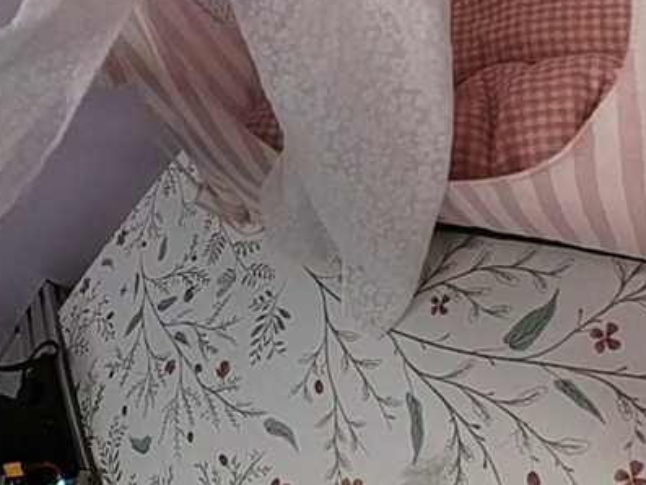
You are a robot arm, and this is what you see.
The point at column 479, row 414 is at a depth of 23 cm.
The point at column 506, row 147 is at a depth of 24 cm.
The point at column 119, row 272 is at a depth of 49 cm.
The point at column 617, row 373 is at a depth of 20 cm.
